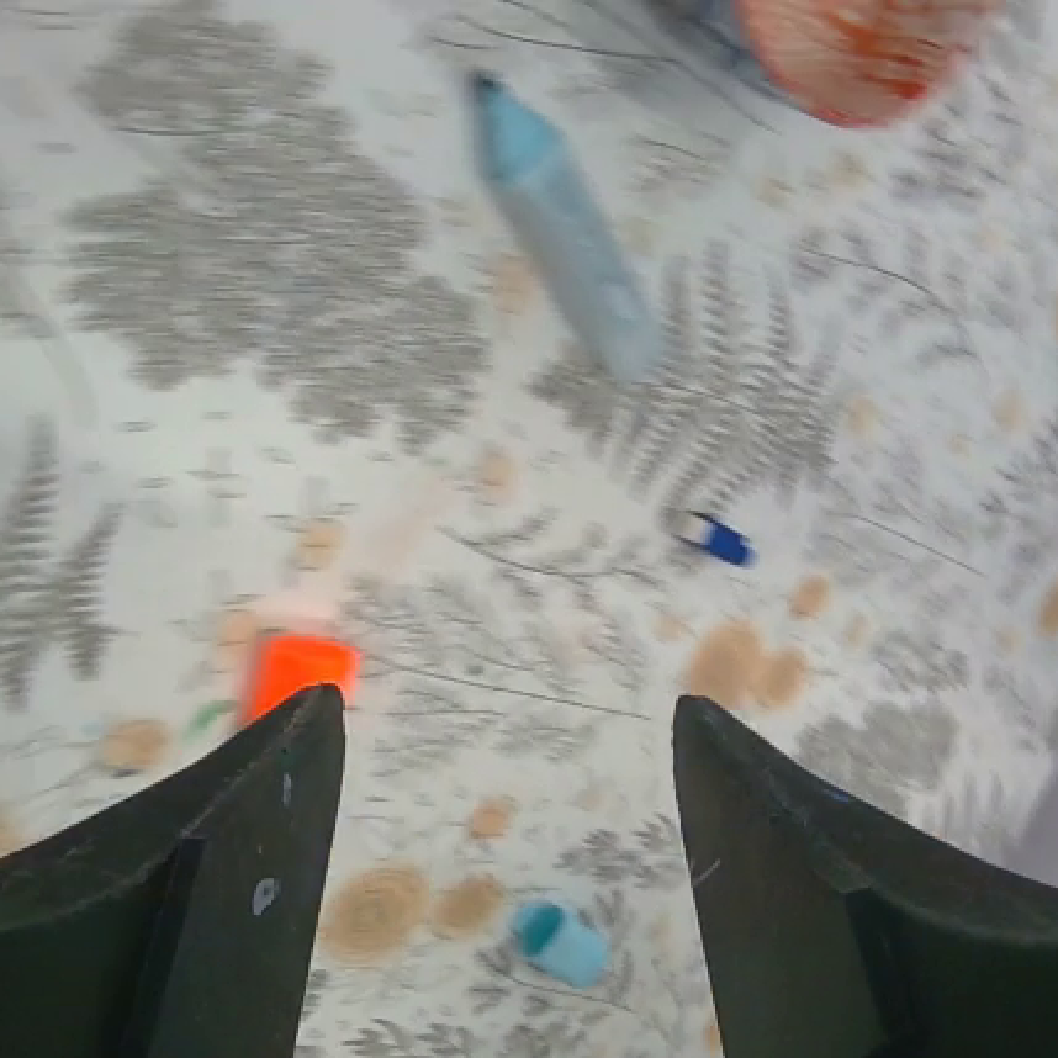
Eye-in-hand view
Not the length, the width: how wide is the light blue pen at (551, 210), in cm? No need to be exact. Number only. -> 2
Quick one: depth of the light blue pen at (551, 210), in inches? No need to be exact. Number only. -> 11
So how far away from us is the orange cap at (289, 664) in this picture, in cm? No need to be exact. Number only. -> 28
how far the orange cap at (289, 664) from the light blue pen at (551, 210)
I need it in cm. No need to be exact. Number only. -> 15
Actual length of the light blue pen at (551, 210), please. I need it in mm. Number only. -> 101
